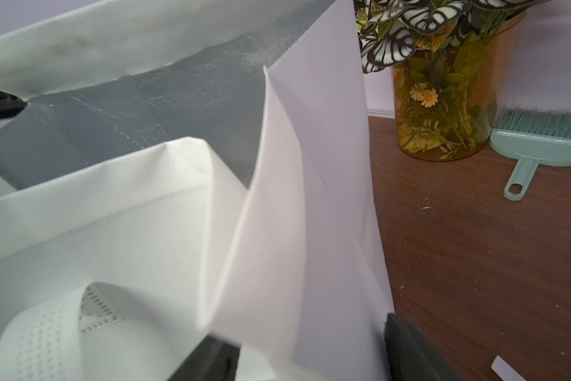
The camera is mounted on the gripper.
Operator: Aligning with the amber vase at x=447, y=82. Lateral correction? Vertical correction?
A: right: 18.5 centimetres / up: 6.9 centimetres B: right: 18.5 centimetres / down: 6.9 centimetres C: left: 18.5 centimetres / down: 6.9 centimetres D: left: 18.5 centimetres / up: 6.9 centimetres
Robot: A
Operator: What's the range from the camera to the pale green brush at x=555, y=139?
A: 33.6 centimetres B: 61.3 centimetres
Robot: A
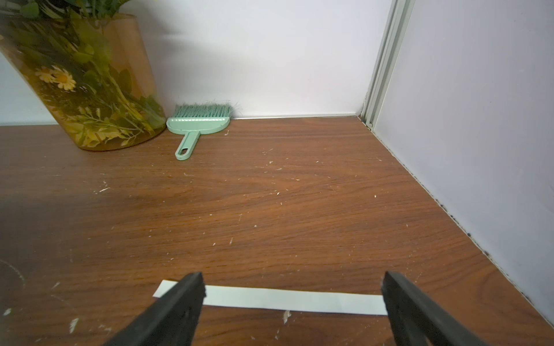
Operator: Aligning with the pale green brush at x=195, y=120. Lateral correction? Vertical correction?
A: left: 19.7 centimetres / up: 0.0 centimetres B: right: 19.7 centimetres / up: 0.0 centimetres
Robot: A
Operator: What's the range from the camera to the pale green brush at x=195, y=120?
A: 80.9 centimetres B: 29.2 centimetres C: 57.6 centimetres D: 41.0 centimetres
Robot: D
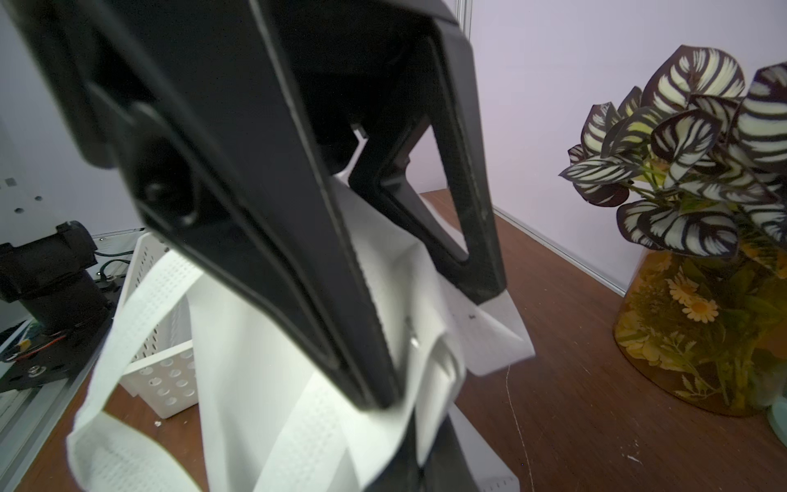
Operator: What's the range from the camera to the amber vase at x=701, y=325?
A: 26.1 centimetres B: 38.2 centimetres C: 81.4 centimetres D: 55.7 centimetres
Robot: A
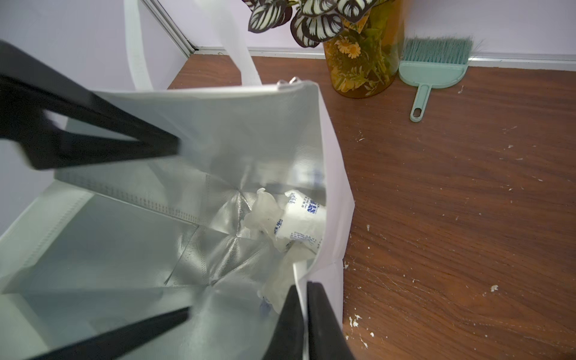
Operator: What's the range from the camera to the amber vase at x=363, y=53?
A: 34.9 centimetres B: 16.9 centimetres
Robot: A
